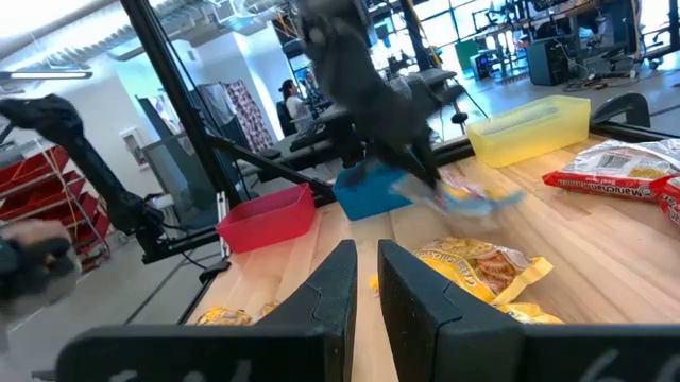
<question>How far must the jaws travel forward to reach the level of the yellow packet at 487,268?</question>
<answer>about 17.8 centimetres</answer>
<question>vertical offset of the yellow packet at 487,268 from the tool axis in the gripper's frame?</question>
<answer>12.1 centimetres down</answer>
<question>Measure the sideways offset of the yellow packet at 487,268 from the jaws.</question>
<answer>12.7 centimetres right</answer>
